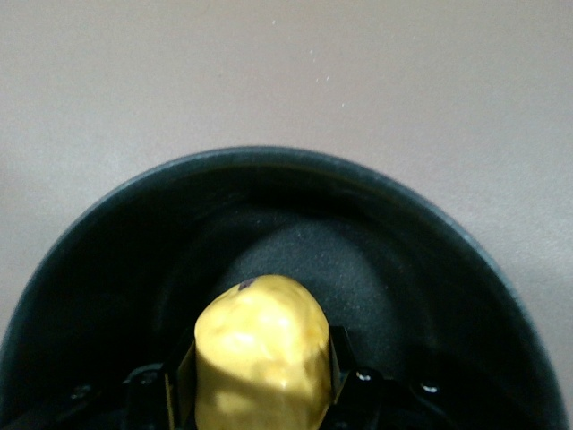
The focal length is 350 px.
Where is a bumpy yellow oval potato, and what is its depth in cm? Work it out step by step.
Location: (261, 354)
Edges: (195, 354), (329, 351)
Size in pixels = sqrt((329 - 195)**2 + (354 - 351)**2) = 134 px
True size ~ 5.4 cm
Depth = focal length * true size / size in pixels = 350 * 5.4 / 134 = 14.1 cm
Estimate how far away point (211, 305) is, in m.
0.151
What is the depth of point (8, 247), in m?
0.214
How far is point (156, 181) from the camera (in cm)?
10.6
